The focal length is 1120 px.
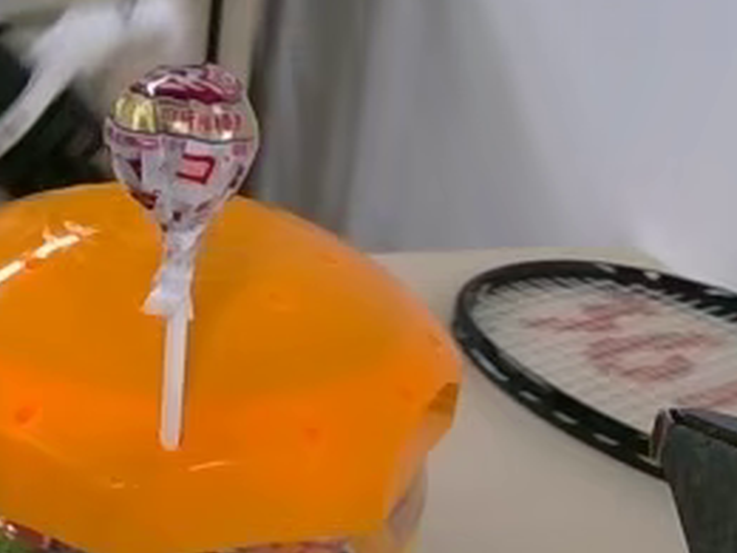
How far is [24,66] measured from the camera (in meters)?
0.42

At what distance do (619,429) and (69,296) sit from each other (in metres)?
0.44

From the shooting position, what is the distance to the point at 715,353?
30.79 inches

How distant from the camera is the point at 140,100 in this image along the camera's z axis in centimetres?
18.6

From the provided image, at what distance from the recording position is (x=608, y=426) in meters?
0.62

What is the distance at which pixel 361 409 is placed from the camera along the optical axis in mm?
240

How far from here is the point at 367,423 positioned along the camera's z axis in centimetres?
24.0

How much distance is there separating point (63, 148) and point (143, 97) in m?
0.26

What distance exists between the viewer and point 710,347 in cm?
79.1

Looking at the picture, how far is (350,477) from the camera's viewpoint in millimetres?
236

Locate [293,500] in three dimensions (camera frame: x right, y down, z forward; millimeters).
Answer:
(-16, 46, 228)

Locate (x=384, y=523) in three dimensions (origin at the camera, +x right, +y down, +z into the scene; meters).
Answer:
(0.003, 0.056, 0.251)

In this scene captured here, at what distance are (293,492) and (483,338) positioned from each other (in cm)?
48.6

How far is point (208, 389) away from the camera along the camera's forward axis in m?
0.22

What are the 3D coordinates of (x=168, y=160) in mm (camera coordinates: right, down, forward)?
(-34, -19, 186)

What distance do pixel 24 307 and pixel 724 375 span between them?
59.9 cm

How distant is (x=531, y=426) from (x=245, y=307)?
0.42 meters
